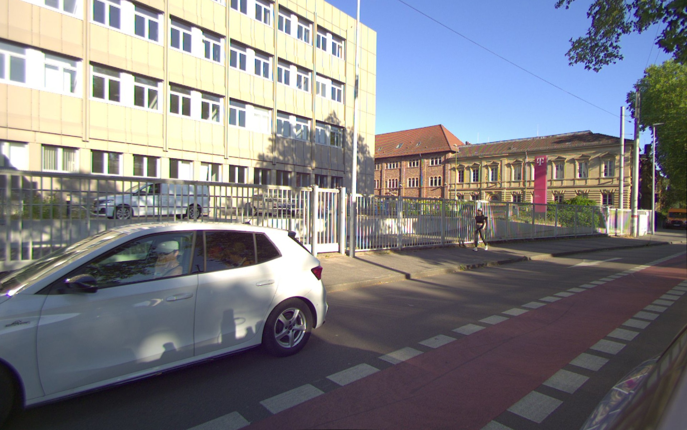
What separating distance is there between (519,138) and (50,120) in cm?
5851

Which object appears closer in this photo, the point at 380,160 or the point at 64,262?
the point at 64,262

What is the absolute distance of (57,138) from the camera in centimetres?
2096

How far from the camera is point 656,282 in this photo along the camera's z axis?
8.00 metres

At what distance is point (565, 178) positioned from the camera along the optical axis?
4856cm

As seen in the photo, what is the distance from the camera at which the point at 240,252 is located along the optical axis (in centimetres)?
403

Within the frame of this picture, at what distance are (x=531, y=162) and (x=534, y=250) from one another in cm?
4345

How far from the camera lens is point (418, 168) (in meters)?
64.7

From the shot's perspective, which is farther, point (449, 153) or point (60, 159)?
point (449, 153)

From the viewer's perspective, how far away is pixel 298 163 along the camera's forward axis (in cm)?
3396

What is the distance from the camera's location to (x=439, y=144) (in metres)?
62.3

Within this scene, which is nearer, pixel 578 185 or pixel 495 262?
pixel 495 262

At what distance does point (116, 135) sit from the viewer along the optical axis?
23087 mm

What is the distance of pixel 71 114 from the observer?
70.6 ft

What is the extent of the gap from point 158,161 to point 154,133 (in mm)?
1898

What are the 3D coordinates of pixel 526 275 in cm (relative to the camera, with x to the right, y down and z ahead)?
(474, 156, 895)

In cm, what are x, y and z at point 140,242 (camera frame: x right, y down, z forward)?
(-174, 26, 311)

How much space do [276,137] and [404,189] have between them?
3887cm

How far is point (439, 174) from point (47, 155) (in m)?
53.2

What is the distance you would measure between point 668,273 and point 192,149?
26889 millimetres

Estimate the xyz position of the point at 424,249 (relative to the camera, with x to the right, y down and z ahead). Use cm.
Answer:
(312, 136, 1299)

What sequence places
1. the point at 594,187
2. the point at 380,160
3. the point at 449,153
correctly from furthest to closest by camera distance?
the point at 380,160 → the point at 449,153 → the point at 594,187

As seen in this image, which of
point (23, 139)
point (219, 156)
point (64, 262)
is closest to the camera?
point (64, 262)
